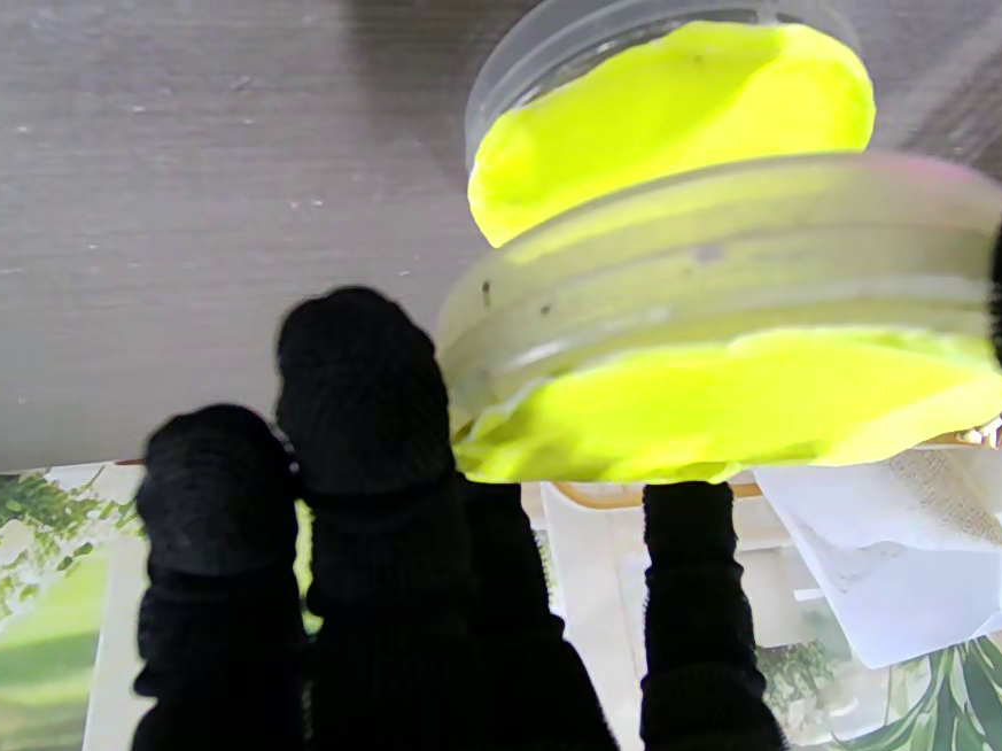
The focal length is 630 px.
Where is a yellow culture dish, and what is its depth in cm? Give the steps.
Location: (728, 93)
Opposite edges: (471, 166), (861, 62)
Size in the image = sqrt((861 - 471)**2 + (166 - 62)**2) = 404 px
Actual size ~ 7.2 cm
Depth = focal length * actual size / size in the image = 630 * 7.2 / 404 = 11.2 cm
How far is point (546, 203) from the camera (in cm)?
13.2
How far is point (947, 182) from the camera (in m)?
0.079
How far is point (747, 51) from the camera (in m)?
0.105
